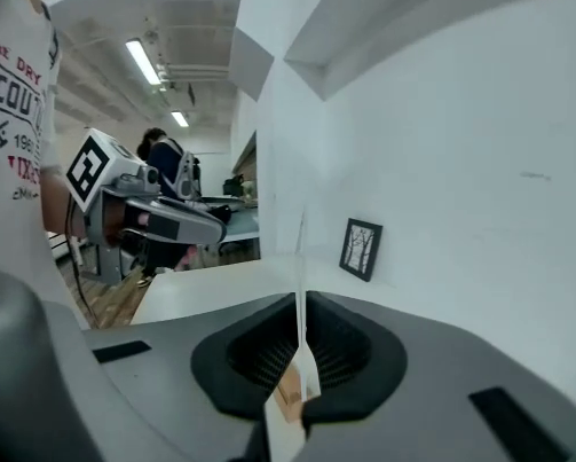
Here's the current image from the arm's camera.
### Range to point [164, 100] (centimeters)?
271.2 cm or so.

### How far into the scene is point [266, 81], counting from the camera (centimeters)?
Point [266, 81] sits about 57.2 cm away.

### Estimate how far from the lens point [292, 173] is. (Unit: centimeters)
Maybe 56.7 cm.

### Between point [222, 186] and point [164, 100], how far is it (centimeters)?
About 267.5 cm.

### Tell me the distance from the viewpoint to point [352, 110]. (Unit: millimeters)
407 mm from the camera.

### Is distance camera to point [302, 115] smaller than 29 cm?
Nope

